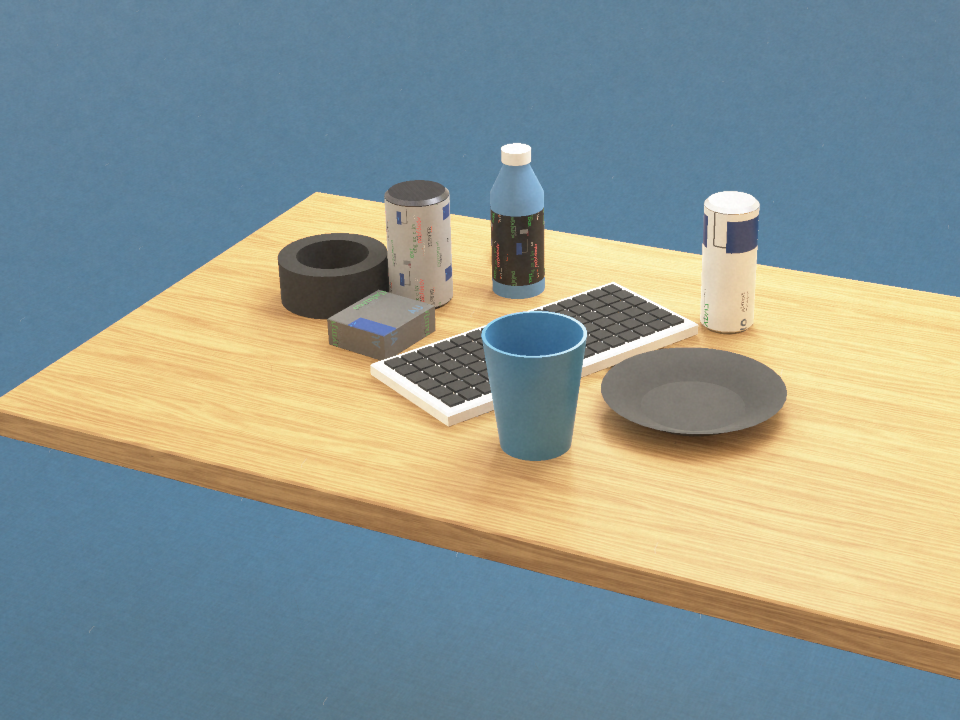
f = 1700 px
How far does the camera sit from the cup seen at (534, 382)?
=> roughly 1.43m
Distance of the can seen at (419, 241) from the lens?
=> roughly 1.71m
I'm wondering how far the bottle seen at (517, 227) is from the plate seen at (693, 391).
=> roughly 0.28m
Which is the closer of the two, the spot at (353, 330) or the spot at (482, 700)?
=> the spot at (353, 330)
